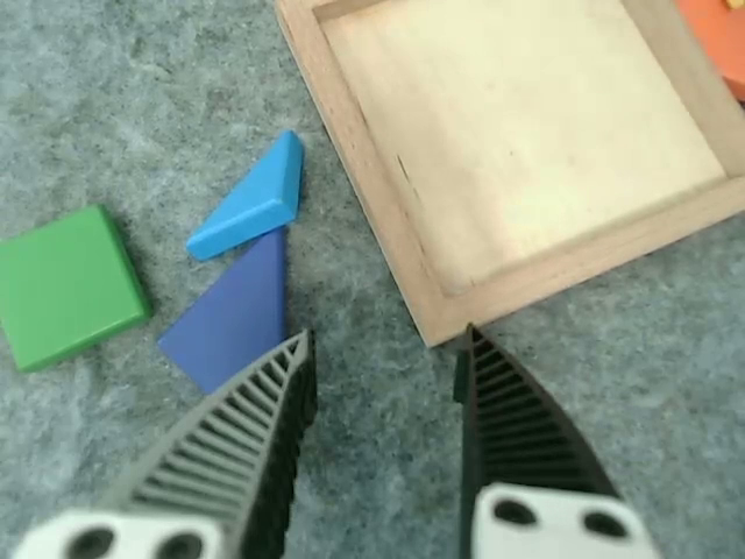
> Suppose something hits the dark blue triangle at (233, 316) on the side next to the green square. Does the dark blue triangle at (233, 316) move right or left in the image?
Right
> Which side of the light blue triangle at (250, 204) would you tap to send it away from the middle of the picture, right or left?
Right
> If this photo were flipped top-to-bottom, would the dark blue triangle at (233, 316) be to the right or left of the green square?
Right
